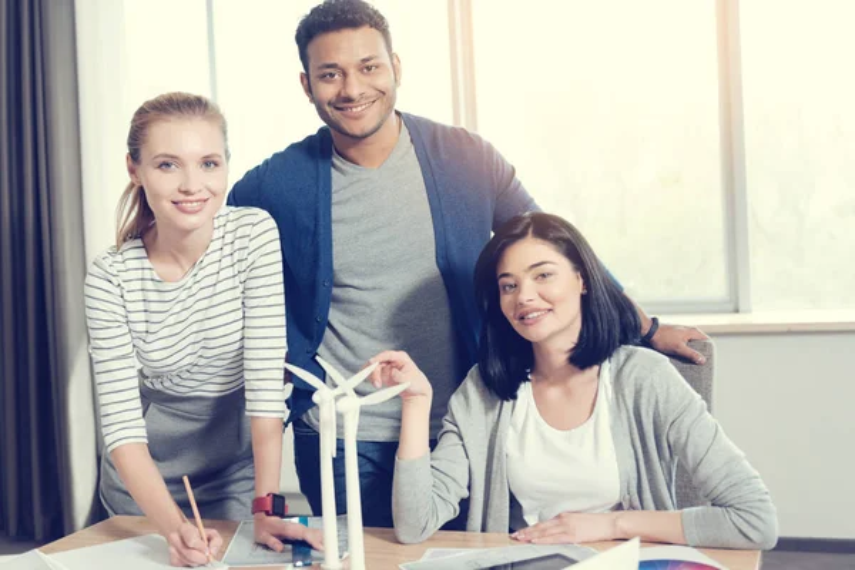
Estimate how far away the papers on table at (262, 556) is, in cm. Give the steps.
Opposite edges: (228, 544), (347, 538)
Physical span ≈ 18.7 cm
Span in pixels = √((347 - 228)² + (544 - 538)²) = 119 px
Focal length ≈ 1010 px
Distance from the camera = focal length × physical span / span in pixels = 1010 × 18.7 / 119 = 158.7 cm
